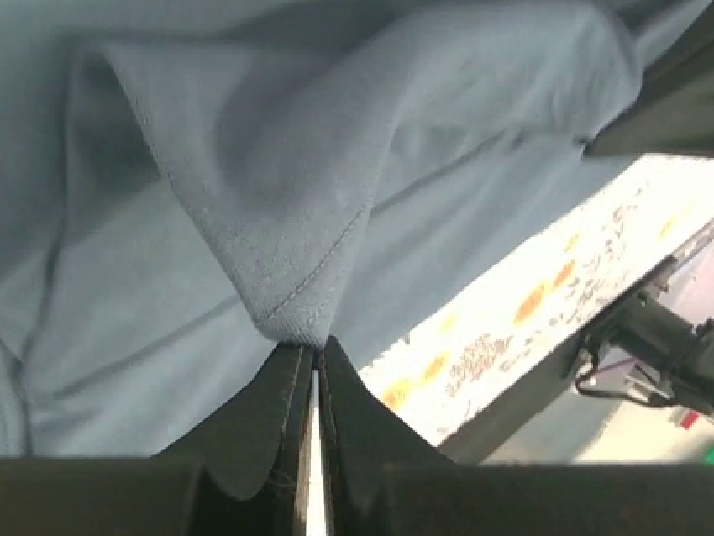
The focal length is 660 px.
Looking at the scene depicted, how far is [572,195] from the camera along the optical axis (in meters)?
0.380

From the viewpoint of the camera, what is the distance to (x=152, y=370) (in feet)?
0.654

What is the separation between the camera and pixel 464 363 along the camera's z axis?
44.5 centimetres

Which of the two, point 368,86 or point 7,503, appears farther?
point 368,86

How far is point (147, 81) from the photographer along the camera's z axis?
13.5cm

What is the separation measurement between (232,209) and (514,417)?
1.827ft

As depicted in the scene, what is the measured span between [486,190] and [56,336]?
0.188 metres

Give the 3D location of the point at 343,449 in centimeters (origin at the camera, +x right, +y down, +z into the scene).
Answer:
(-0.2, 2.2, 8.2)

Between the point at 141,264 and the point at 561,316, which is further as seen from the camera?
the point at 561,316

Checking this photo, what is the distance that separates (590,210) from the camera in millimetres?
455

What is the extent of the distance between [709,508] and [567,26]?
8.09 inches

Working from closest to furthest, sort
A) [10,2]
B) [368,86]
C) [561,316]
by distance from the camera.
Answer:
[10,2]
[368,86]
[561,316]

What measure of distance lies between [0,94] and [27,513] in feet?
0.416

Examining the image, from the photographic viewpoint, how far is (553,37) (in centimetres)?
21.1

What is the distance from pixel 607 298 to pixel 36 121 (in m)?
0.585

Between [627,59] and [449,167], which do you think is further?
[449,167]

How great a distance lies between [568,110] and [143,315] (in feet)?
0.519

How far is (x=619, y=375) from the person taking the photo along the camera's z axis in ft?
2.593

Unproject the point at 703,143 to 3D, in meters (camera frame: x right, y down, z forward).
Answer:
(0.131, -0.047, 0.256)

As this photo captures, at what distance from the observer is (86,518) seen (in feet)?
0.102

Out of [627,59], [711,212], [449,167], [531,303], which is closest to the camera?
[627,59]

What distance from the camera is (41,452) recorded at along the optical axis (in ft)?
0.620

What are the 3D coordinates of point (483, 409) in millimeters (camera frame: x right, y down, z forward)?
(102, 115, 546)
